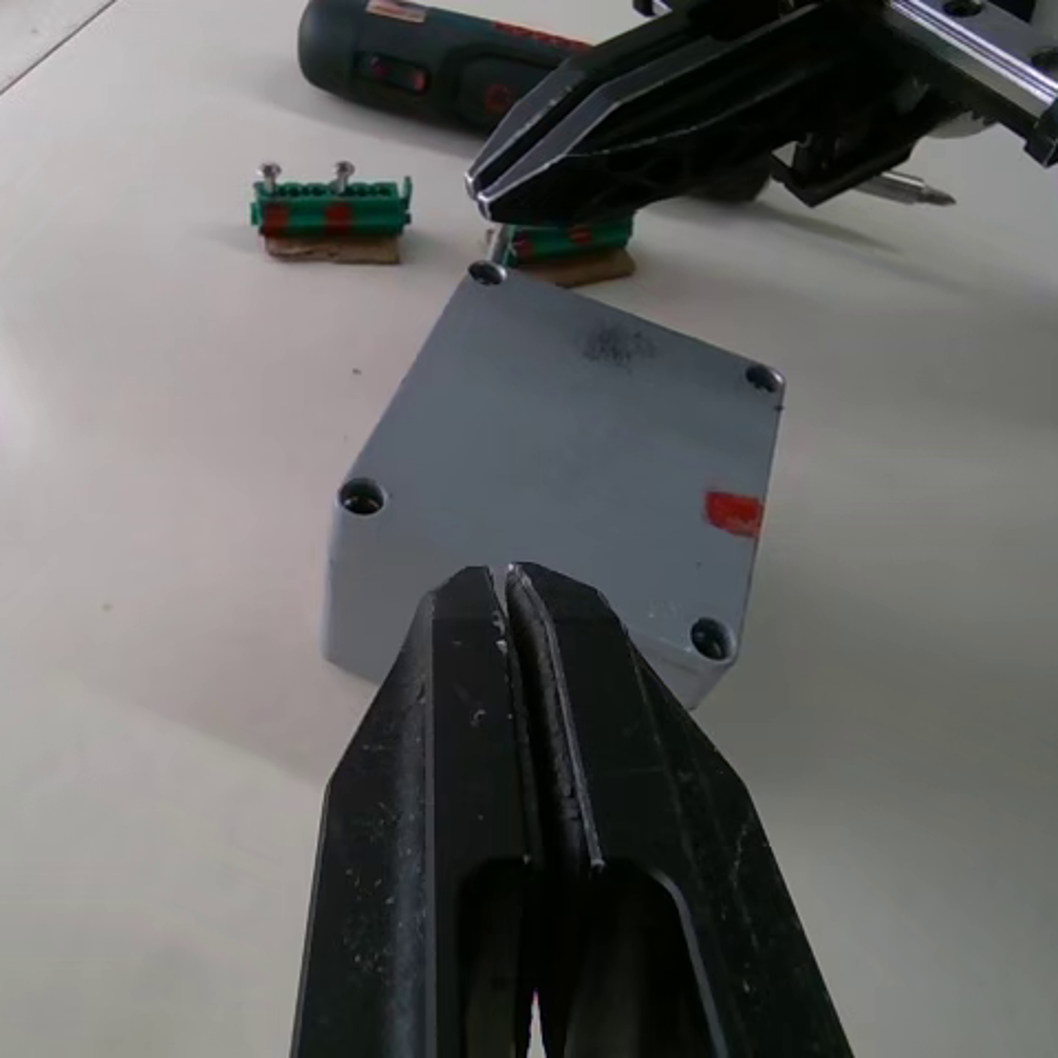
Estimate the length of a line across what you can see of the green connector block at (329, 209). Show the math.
True size ≈ 4.7 cm
Edge pixels: (251, 213), (408, 206)
Apparent size = sqrt((408 - 251)^2 + (213 - 206)^2) = 157 px
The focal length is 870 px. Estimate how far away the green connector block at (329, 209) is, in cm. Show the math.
Depth = focal length * true size / apparent size = 870 * 4.7 / 157 = 26.0 cm
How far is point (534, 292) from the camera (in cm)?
18.2
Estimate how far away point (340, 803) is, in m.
0.064
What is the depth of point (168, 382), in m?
0.231
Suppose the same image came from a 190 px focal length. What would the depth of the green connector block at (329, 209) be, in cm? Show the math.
Depth = focal length * true size / apparent size = 190 * 4.7 / 157 = 5.7 cm
